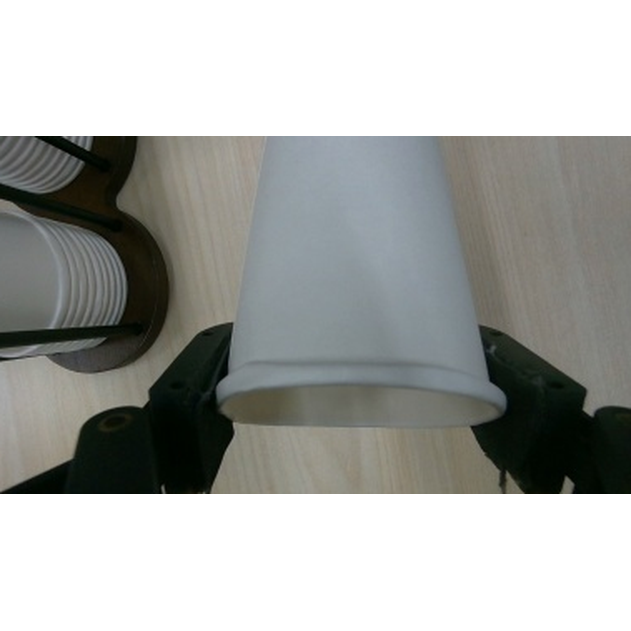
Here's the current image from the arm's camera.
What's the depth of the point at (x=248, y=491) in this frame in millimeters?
217 millimetres

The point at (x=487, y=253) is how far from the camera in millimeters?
188 millimetres

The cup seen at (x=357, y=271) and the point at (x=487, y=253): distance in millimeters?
156 millimetres

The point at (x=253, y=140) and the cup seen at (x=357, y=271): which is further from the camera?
the point at (x=253, y=140)

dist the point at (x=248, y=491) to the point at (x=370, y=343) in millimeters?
200 millimetres

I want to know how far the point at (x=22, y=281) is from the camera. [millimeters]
161 millimetres

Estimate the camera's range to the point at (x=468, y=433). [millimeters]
190 millimetres

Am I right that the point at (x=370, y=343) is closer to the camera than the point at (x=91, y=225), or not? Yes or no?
yes

